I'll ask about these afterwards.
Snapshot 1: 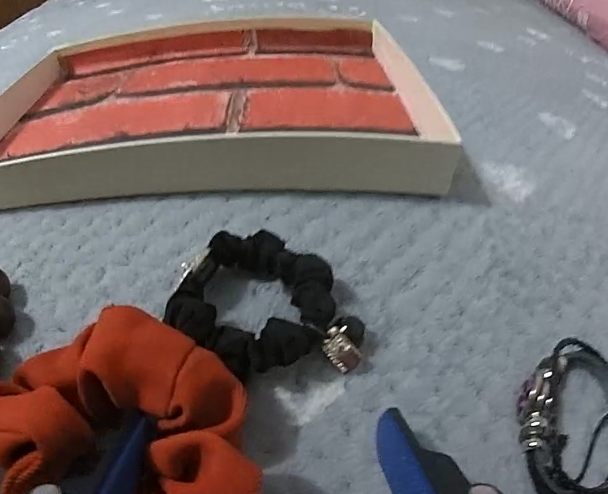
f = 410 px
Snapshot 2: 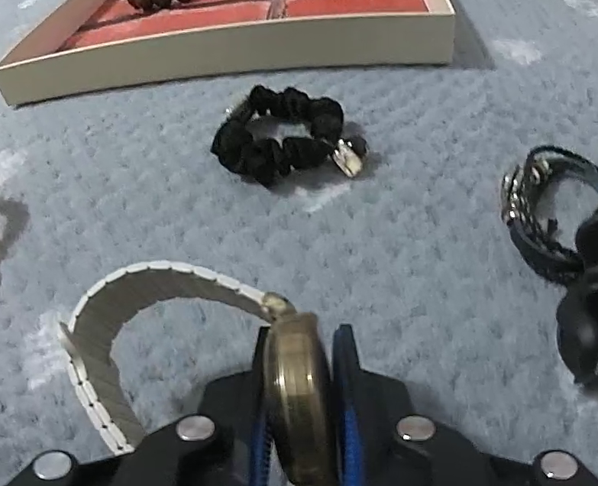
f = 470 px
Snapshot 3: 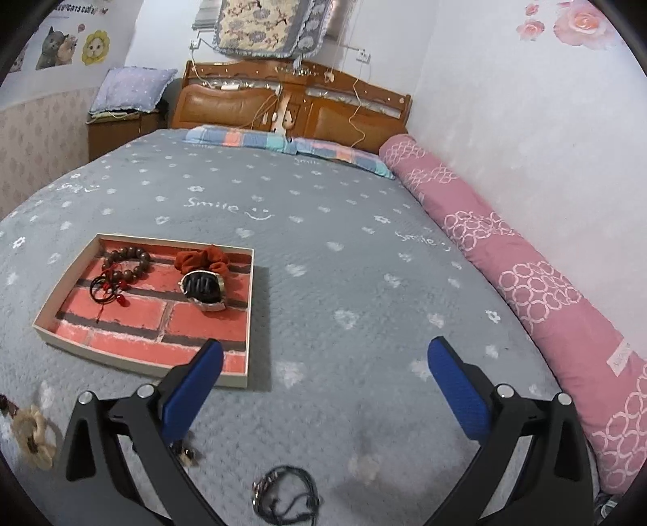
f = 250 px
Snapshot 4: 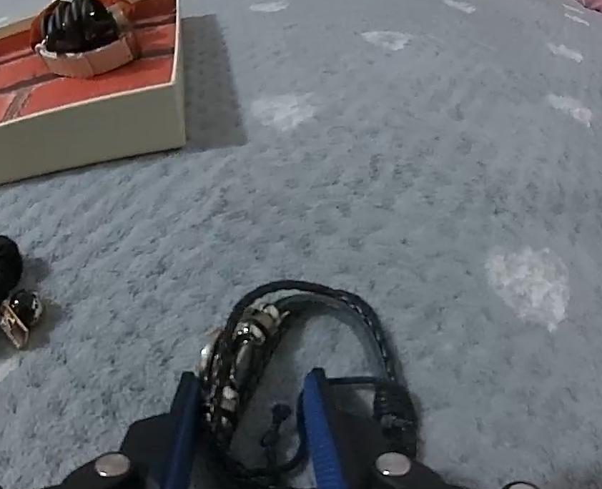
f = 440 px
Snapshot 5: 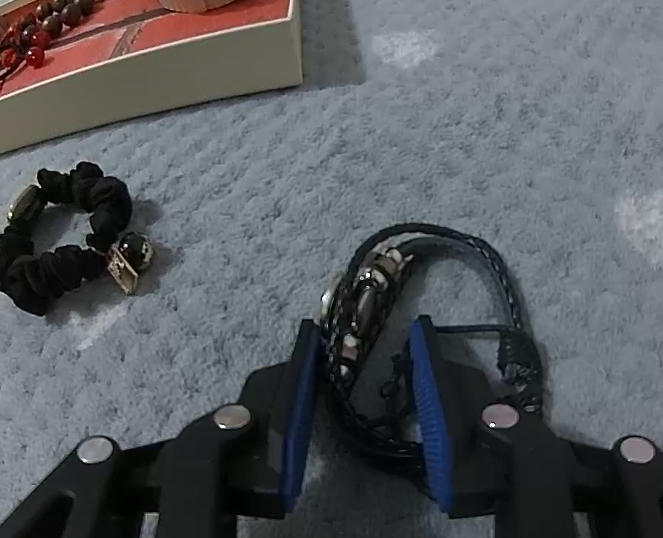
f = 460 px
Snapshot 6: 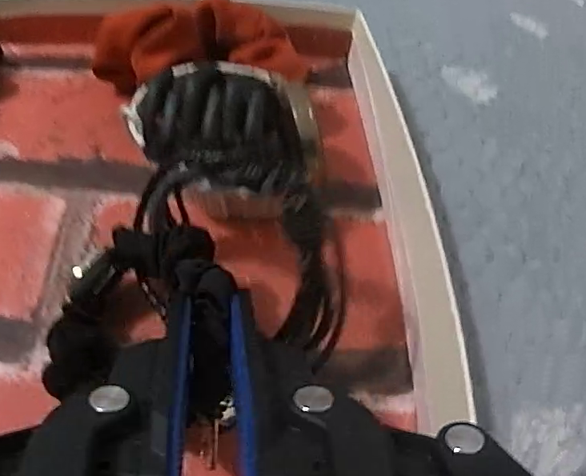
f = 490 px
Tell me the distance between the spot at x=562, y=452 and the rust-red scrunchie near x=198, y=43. around 21.4 cm
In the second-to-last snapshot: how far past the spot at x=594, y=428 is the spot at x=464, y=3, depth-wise around 13.2 cm
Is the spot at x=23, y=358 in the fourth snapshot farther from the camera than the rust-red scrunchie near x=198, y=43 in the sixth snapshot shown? no
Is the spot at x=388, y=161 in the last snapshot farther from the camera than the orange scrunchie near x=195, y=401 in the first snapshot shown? yes
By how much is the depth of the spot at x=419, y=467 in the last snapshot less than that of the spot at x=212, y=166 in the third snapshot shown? 78.0 cm
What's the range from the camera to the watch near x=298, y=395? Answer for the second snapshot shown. around 8.4 cm
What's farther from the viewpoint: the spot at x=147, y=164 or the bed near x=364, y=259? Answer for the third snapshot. the spot at x=147, y=164
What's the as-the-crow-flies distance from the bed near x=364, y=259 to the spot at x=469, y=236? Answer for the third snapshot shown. around 45.7 cm
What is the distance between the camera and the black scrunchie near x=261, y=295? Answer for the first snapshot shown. around 16.3 cm
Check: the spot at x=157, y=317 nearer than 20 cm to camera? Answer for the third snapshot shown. no
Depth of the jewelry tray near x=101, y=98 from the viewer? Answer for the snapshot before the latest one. around 18.9 cm
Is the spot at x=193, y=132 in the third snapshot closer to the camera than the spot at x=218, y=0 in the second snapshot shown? no
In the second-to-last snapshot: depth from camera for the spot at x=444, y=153 around 16.1 cm
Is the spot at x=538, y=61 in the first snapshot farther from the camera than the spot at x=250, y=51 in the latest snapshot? yes
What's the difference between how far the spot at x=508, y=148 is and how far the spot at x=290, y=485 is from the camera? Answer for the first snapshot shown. around 14.8 cm
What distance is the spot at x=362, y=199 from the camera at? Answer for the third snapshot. around 91.8 cm
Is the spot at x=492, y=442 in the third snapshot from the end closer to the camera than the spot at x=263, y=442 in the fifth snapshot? no
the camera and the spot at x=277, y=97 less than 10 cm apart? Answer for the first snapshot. no
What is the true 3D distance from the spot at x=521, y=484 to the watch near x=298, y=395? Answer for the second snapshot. around 4.3 cm
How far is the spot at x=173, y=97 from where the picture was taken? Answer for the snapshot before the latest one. around 19.4 cm
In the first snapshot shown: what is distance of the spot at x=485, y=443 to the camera around 12.2 cm
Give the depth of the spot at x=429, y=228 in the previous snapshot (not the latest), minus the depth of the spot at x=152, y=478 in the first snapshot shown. 4.5 cm
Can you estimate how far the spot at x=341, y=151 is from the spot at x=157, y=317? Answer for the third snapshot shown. around 139.5 cm
